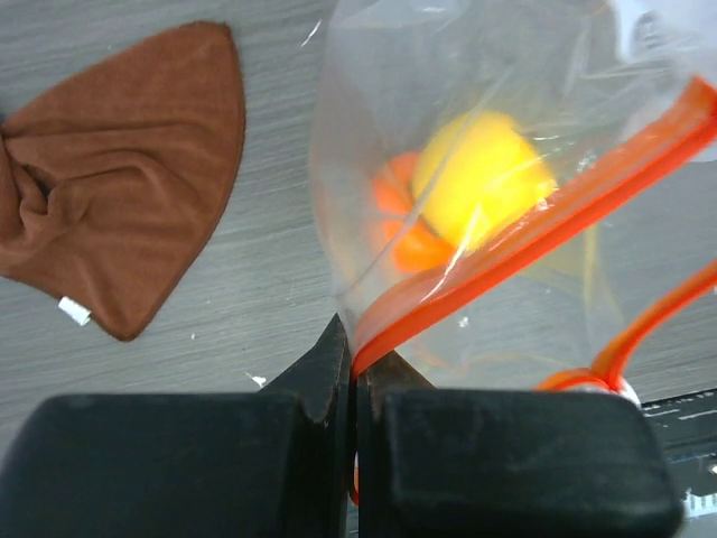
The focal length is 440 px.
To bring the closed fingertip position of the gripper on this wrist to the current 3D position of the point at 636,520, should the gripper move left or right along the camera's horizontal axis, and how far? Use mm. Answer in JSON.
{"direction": "right", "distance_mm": 21}

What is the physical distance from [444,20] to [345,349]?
0.300 m

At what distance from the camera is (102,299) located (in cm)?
36.7

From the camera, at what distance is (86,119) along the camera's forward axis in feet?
1.101

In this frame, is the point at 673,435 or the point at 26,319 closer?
the point at 26,319

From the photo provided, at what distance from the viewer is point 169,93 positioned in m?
0.341

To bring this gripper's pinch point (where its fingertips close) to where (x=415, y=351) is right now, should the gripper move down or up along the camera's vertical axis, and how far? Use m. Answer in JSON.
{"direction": "down", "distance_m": 0.052}

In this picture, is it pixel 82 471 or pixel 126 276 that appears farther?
pixel 126 276

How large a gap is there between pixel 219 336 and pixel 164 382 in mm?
66

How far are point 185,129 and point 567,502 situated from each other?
1.223 feet

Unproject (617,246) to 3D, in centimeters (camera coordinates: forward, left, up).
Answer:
(36.1, -21.4, 2.1)

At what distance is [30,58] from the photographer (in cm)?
33.6

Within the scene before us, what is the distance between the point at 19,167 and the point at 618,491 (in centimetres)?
41.6

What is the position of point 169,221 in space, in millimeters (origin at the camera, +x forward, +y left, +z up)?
(358, 155, 40)

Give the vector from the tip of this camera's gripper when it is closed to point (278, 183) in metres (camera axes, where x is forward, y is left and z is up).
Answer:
(0.213, 0.064, 0.089)

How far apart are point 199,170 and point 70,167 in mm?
96

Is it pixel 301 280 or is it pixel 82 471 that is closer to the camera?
pixel 82 471

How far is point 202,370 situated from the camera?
38.7 cm

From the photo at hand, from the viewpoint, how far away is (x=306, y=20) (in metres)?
0.342

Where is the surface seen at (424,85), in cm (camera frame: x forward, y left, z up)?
(32.5, -4.8, 13.7)

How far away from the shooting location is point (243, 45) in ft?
1.125

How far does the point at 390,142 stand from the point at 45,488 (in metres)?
0.323

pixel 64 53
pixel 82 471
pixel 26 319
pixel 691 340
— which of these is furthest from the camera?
pixel 691 340

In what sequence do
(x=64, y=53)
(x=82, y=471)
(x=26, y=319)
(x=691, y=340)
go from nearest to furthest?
(x=82, y=471), (x=64, y=53), (x=26, y=319), (x=691, y=340)

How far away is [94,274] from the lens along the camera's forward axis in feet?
1.191

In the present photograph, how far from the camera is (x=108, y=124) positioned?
339 millimetres

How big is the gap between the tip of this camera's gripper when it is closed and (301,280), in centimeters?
23.3
